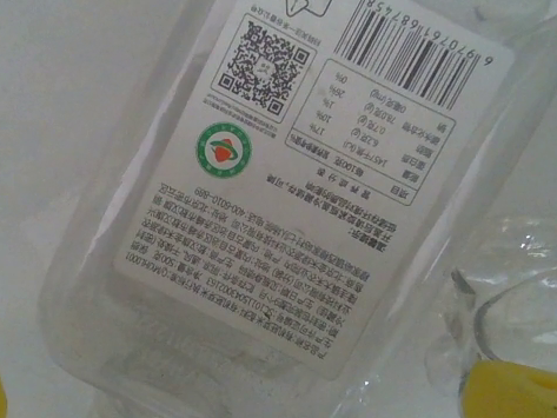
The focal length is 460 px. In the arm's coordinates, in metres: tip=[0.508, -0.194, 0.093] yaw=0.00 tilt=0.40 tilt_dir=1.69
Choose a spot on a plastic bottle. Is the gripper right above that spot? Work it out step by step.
Plastic bottle: pixel (346, 93)
Going straight down, the gripper lands at: (236, 354)
Error right in the image ≈ 0.025 m
Error up in the image ≈ 0.061 m
Image right, in the arm's axes = (cos(yaw), sin(yaw)) = (cos(0.00), sin(0.00)) = (1.000, 0.000)
Image up, in the arm's axes = (-sin(yaw), cos(yaw)) = (0.000, 1.000)
Move = error right × image right + error up × image up = 0.025 × (1.000, 0.000) + 0.061 × (0.000, 1.000) = (0.025, 0.061) m
Goal = tip + move = (0.508, -0.194) + (0.025, 0.061) = (0.533, -0.133) m
Length of the move = √(0.025² + 0.061²) = 0.066 m
Lined up (within 0.02 m)? 0.066 ≥ 0.02, so no
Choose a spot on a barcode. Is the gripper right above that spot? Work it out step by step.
Barcode: pixel (419, 60)
Going straight down, the gripper lands at: (236, 354)
Error right in the image ≈ 0.041 m
Error up in the image ≈ 0.067 m
Image right, in the arm's axes = (cos(yaw), sin(yaw)) = (cos(0.00), sin(0.00)) = (1.000, 0.000)
Image up, in the arm's axes = (-sin(yaw), cos(yaw)) = (0.000, 1.000)
Move = error right × image right + error up × image up = 0.041 × (1.000, 0.000) + 0.067 × (0.000, 1.000) = (0.041, 0.067) m
Goal = tip + move = (0.508, -0.194) + (0.041, 0.067) = (0.549, -0.127) m
Length of the move = √(0.041² + 0.067²) = 0.079 m
Lined up (within 0.02 m)? 0.079 ≥ 0.02, so no
